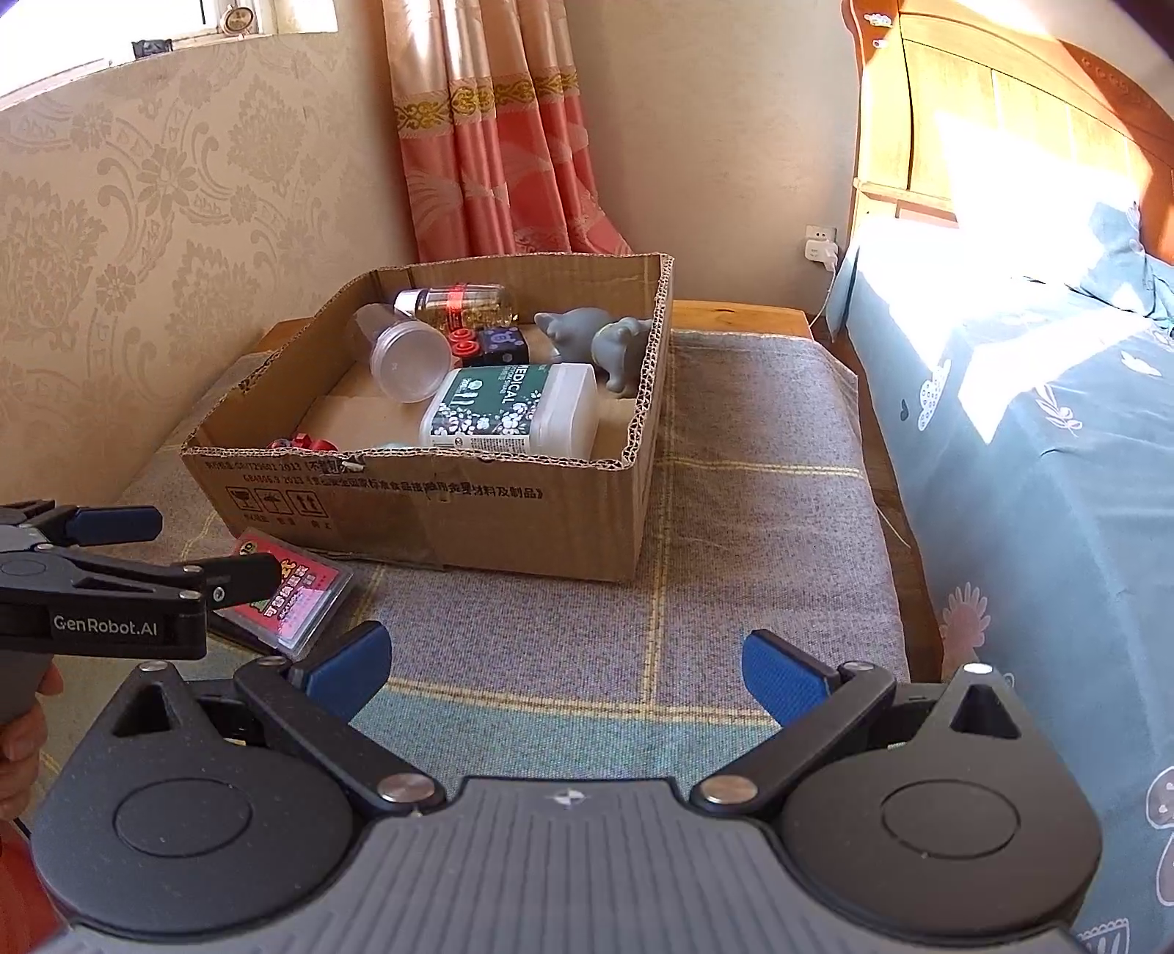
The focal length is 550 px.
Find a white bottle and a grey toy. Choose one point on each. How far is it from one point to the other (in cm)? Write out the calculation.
White bottle: pixel (511, 409), depth ≈ 26.9 cm
Grey toy: pixel (617, 346), depth ≈ 31.7 cm
Difference across the image ≈ 7.4 cm
Depth difference = 31.7 − 26.9 = 4.8 cm
Distance = √(difference across the image² + depth difference²) = √(7.4² + 4.8²) = 8.8 cm
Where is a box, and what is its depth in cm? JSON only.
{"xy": [397, 505], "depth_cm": 24.3}
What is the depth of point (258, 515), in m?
0.28
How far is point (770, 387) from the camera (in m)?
0.37
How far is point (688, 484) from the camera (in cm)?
30.6
